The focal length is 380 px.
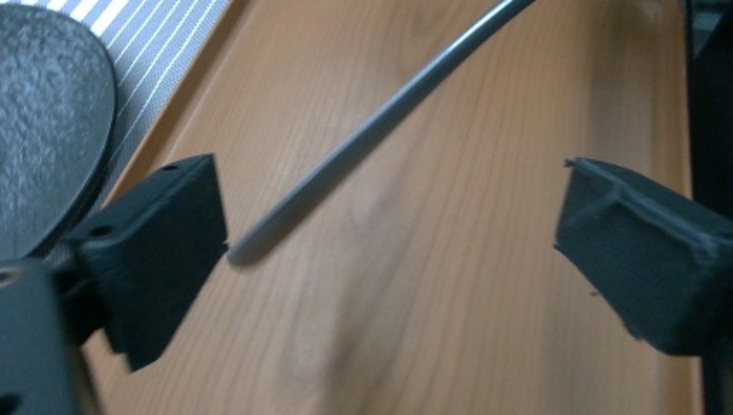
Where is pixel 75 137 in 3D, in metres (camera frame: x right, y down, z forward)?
(-0.158, -0.038, 0.202)

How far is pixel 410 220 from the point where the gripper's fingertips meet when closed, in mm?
78

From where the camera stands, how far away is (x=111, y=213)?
0.220 feet

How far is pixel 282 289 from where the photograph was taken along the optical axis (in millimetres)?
173

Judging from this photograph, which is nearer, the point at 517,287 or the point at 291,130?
the point at 517,287

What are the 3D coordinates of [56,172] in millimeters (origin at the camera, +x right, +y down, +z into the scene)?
(-163, -19, 196)

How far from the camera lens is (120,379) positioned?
162 millimetres

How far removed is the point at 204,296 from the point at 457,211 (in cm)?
12.6

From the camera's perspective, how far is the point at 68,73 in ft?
0.716

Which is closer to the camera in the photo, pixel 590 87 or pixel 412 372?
pixel 412 372

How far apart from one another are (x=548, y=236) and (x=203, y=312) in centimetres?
16.4

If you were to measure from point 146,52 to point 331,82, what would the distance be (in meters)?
0.126

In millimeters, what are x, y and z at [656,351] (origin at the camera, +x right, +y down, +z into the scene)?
(119, 59, 154)

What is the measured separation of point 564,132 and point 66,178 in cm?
26.0

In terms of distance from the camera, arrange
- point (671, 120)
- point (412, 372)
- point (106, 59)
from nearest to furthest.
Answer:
point (412, 372) < point (671, 120) < point (106, 59)

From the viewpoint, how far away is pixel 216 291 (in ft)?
0.572

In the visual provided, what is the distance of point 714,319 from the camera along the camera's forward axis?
0.201ft

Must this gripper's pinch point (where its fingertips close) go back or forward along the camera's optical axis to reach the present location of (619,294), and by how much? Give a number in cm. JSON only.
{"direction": "back", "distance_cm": 3.2}

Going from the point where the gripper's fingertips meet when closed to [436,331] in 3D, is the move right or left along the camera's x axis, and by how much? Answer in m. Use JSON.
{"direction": "right", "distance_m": 0.025}

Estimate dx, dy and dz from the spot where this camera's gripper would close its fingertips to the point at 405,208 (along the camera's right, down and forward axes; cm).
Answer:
(1.4, 0.5, 7.8)

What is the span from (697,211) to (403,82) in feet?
0.565

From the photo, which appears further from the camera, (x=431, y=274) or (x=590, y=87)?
(x=590, y=87)

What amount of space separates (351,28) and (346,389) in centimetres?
20.5

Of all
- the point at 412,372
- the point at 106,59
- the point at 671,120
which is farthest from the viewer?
the point at 106,59

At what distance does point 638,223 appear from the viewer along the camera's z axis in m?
0.069

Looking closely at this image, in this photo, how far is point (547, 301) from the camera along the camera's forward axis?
16.4 centimetres

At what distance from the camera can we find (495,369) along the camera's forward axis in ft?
0.507
